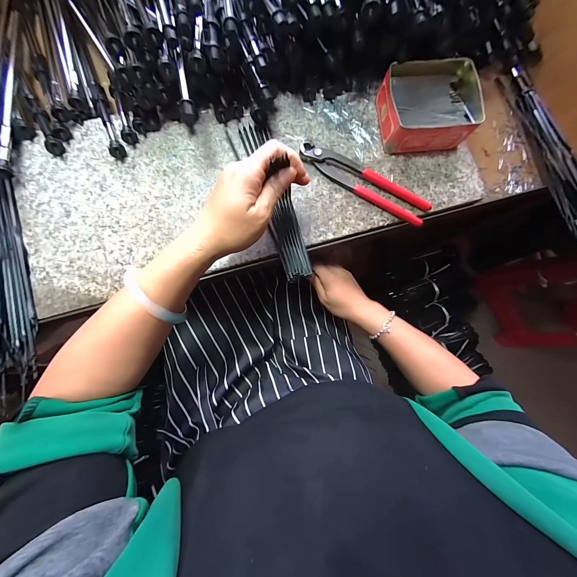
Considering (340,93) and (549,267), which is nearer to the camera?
(340,93)

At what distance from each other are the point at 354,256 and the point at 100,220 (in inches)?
35.00

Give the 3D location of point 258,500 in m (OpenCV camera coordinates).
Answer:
(-0.023, 0.162, 0.187)

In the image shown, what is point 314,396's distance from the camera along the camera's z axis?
33.4 centimetres

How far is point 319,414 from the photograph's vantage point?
11.55 inches

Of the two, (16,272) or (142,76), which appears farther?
(16,272)

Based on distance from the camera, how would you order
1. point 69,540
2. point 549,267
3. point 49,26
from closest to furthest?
point 69,540 → point 49,26 → point 549,267

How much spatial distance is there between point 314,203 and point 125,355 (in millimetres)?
284

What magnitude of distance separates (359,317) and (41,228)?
17.88 inches

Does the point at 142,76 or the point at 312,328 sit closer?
the point at 142,76

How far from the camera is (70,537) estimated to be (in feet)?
0.487

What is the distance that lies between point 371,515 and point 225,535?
107mm

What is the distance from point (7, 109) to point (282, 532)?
558 mm

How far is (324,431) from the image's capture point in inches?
10.39

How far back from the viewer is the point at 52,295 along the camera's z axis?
0.312m

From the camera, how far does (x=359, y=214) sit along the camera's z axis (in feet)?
1.125

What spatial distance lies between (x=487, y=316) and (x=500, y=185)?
3.681 feet

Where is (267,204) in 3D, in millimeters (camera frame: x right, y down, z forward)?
(-19, -77, 222)

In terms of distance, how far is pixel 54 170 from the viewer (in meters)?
0.329

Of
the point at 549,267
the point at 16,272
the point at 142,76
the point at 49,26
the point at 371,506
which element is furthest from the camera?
the point at 549,267

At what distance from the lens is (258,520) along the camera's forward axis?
0.175 metres

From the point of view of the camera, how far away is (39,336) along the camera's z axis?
30.7 centimetres

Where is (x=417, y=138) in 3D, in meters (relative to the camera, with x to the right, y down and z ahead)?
(0.173, -0.202, 0.327)
